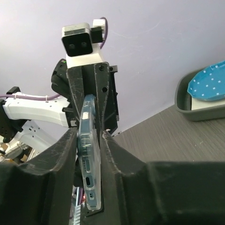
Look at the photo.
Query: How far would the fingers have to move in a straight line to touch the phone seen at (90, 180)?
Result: Roughly 3.6 centimetres.
